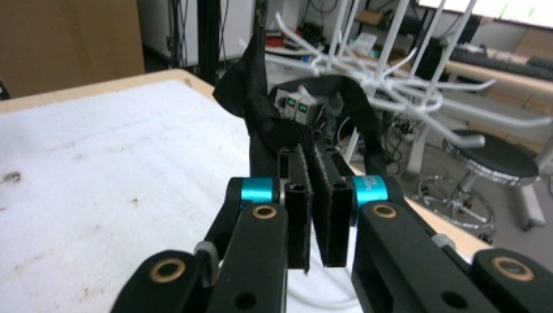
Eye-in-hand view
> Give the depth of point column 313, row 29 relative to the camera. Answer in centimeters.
Roughly 302.1 centimeters.
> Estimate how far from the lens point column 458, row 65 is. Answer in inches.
Roughly 45.4 inches.
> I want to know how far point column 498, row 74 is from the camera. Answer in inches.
Roughly 43.8 inches.
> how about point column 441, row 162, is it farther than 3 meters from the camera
No.
